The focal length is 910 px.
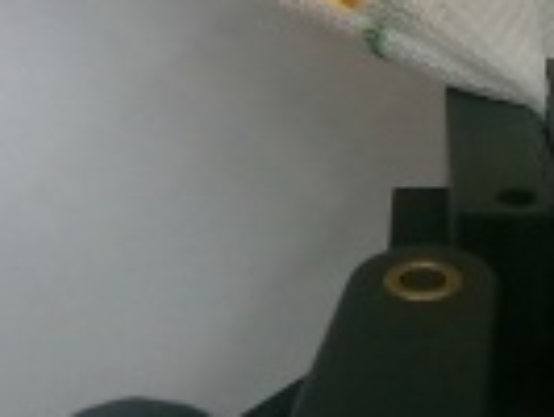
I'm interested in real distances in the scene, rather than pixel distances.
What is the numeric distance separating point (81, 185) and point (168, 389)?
0.03 metres

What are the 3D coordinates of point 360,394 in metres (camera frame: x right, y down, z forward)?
(0.006, 0.013, 0.064)

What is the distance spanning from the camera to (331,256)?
0.410ft

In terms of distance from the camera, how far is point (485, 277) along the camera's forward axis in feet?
0.25

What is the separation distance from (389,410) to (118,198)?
0.248 feet

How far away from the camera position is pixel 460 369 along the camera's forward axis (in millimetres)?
65

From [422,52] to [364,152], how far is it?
1.10 inches

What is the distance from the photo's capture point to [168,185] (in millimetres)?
131

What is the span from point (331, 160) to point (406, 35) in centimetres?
3.0

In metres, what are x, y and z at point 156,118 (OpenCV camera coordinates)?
(-0.016, -0.013, 0.136)

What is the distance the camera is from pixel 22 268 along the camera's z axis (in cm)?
12.7

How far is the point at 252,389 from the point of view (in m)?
0.12

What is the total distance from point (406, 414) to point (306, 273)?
0.06 m

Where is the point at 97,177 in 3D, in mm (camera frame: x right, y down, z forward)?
(-24, -4, 132)

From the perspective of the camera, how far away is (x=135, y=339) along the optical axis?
12.2cm

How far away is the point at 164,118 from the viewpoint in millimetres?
136

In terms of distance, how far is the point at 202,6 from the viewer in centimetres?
14.4
